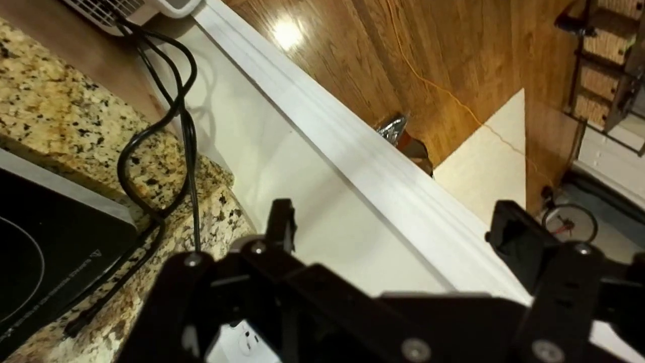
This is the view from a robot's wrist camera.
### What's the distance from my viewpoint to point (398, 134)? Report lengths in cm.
253.5 cm or so.

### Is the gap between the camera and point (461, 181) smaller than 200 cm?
no

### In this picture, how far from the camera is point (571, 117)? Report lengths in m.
It's about 4.295 m away.

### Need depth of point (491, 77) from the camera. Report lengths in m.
Estimated at 2.823 m.

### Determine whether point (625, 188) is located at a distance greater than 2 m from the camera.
yes

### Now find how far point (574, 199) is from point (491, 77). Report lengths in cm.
They're about 330.0 cm apart.

